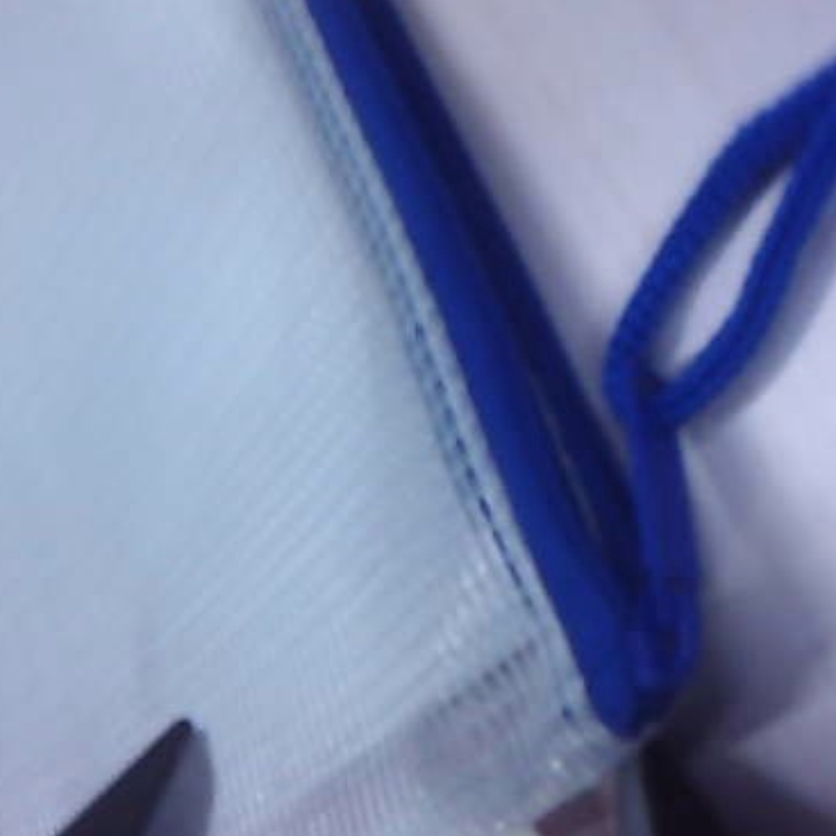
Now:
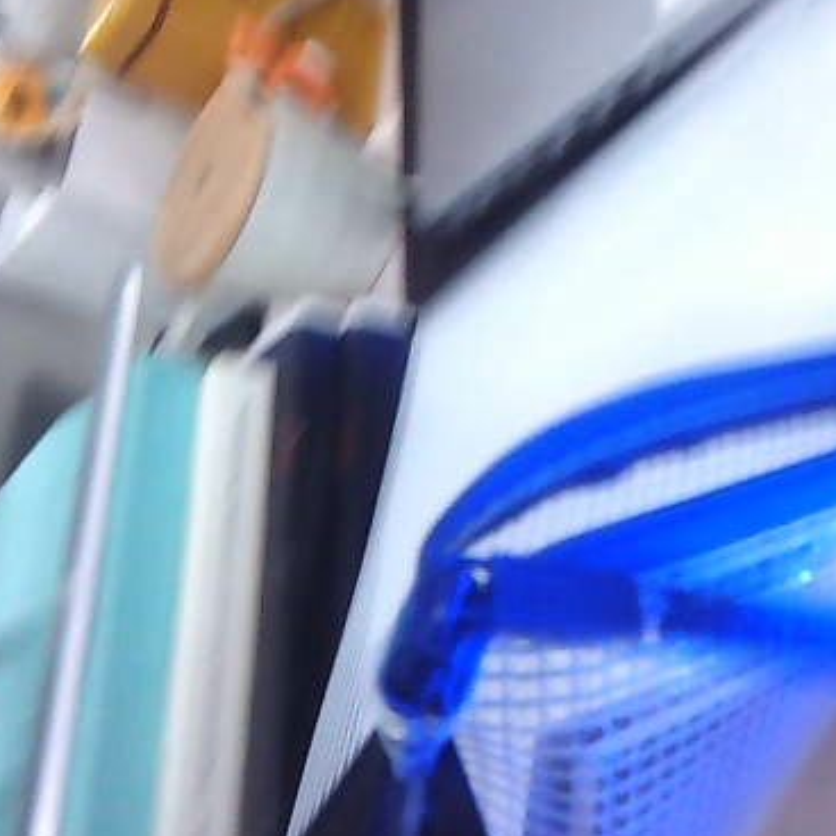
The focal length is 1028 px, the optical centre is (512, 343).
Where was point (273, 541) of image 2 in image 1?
out of view
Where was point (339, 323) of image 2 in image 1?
out of view
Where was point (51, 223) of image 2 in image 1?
out of view
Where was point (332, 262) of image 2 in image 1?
out of view
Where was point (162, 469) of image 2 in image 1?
out of view
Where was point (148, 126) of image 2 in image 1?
out of view
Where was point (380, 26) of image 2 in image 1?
out of view
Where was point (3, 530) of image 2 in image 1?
out of view
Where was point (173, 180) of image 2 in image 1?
out of view
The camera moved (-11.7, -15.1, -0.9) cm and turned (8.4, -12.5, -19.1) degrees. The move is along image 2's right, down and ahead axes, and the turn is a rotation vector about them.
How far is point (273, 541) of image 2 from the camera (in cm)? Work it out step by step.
Same point in image 1: out of view, so can't triangulate
Depth by eye ≈ 37.3 cm
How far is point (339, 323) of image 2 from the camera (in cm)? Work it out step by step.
Same point in image 1: out of view, so can't triangulate
Depth by eye ≈ 42.5 cm
